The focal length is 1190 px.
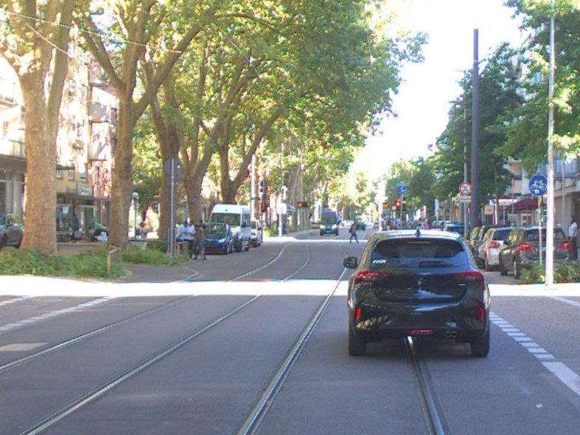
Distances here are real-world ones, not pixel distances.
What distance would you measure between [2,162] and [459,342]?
189ft

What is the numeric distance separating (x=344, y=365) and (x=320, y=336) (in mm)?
3419

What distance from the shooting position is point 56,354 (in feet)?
47.9

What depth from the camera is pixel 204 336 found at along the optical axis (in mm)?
16687

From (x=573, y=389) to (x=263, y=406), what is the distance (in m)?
3.15

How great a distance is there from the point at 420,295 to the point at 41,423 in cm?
504

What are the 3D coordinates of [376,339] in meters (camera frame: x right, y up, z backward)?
(0.99, -1.33, -13.61)

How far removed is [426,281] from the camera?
13260 mm

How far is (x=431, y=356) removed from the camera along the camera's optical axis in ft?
45.6

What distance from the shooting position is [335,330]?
57.8 feet

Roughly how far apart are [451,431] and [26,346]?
26.7ft

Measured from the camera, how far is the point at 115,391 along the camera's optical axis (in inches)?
449

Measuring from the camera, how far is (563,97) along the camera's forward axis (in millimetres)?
31007

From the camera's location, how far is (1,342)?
638 inches

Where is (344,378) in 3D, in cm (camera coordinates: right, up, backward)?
(55, -154, -1196)

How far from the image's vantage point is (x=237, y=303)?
24.1 metres

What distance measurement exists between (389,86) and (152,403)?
70179 millimetres

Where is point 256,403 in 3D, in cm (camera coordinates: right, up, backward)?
(-29, -156, -1058)
